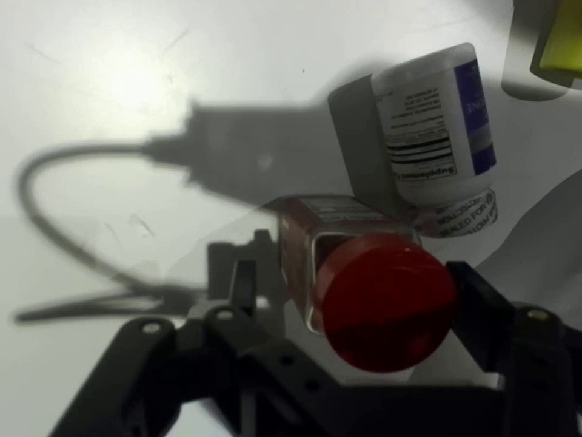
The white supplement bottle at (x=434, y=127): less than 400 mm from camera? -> Yes.
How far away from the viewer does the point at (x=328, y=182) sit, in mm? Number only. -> 242
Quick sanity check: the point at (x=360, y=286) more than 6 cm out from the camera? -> Yes.
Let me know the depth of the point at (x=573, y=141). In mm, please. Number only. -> 260
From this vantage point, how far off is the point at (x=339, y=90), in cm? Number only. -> 23.2
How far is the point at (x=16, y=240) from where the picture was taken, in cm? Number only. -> 22.4
